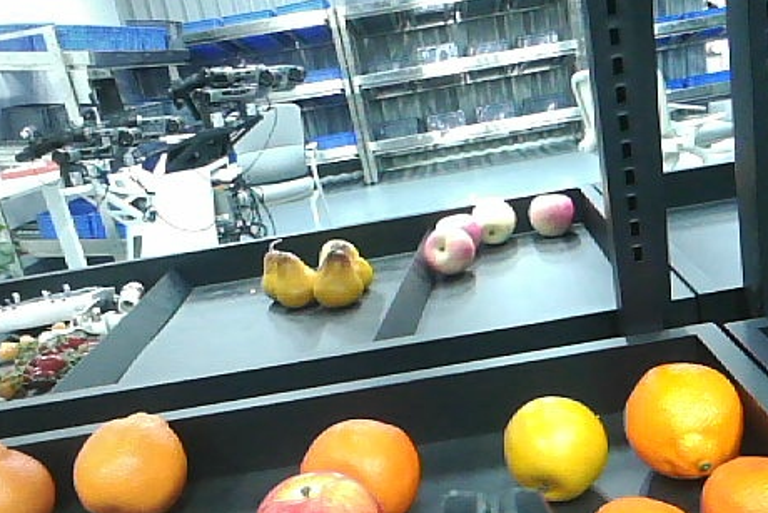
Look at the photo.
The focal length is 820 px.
* **the lemon at pixel <555, 443>_width:** 3 inches
* **the lemon at pixel <555, 443> depth (from camera):** 25 inches
